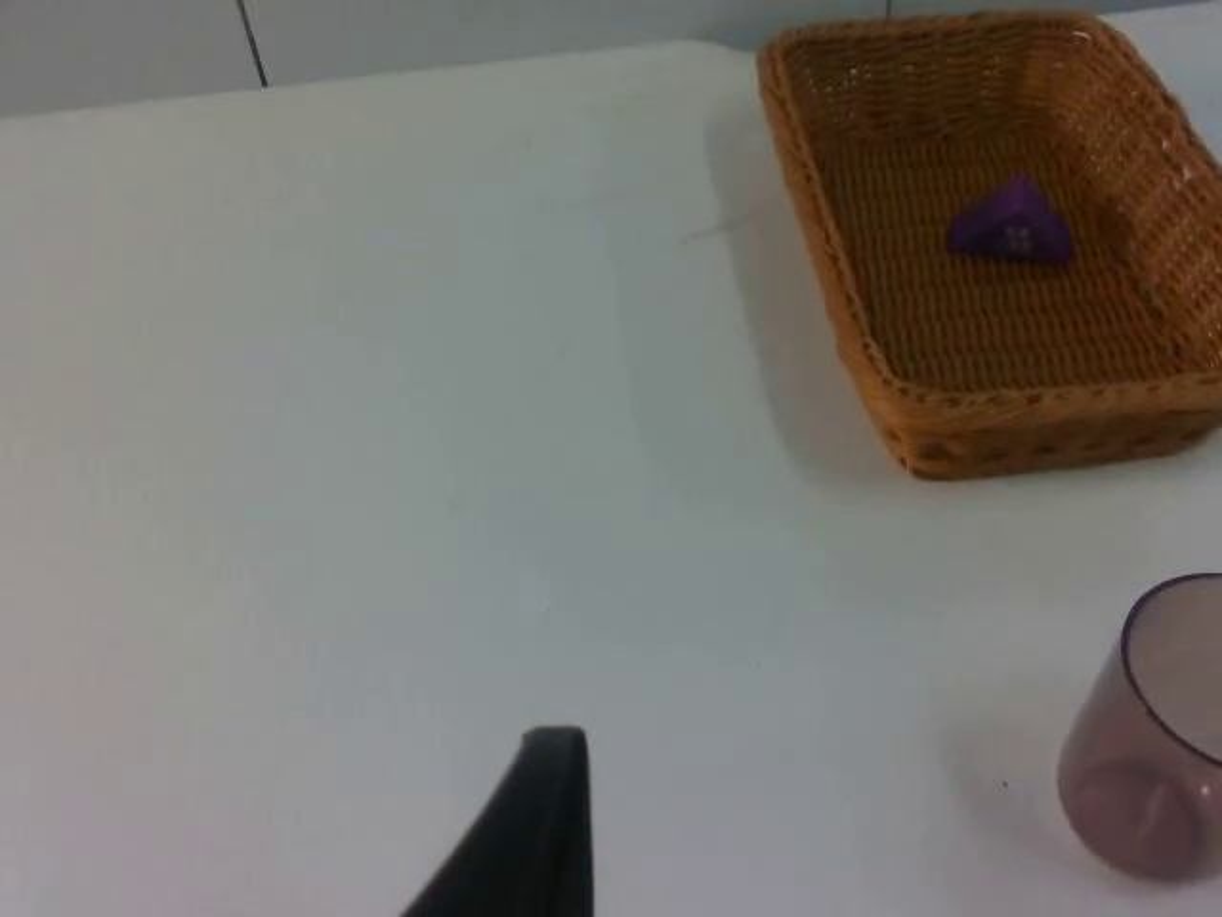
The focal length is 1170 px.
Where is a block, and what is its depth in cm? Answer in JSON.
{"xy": [1011, 224], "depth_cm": 58.8}
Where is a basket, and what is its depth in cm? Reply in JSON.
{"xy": [1032, 409], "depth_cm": 46.2}
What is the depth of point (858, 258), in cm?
61.0
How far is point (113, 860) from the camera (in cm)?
41.4
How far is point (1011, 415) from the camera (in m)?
0.462
